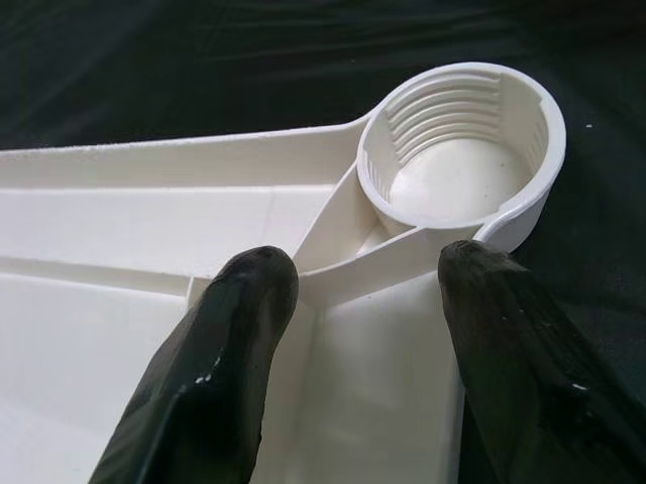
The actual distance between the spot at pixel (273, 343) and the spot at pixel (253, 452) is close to 2.4 cm.
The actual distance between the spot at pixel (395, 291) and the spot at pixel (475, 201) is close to 4.1 cm.
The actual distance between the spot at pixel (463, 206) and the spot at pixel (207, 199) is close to 11.6 cm.
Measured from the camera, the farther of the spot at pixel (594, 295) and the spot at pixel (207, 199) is the spot at pixel (207, 199).
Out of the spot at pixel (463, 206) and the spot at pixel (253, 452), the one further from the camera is the spot at pixel (463, 206).
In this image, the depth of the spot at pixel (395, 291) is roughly 13.1 cm.
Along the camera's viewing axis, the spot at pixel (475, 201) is 13.7 cm out.
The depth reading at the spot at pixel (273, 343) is 9.0 cm.
